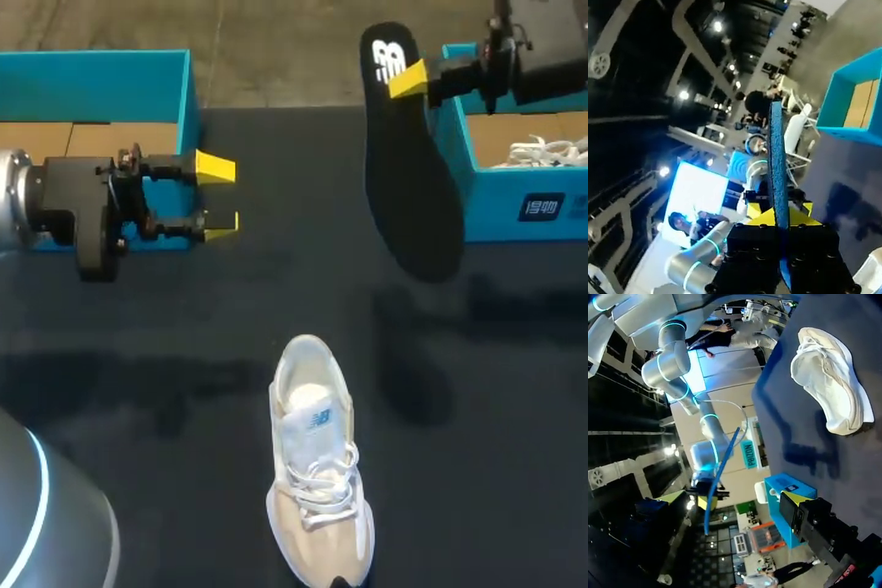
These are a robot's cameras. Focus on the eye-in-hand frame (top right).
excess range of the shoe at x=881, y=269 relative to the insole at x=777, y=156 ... 0.08 m
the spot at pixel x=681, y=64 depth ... 5.53 m
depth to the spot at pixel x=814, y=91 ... 3.47 m
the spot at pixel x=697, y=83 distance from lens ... 6.60 m
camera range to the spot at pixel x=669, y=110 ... 6.13 m
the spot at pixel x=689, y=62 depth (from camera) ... 5.78 m
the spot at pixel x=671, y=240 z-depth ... 1.80 m
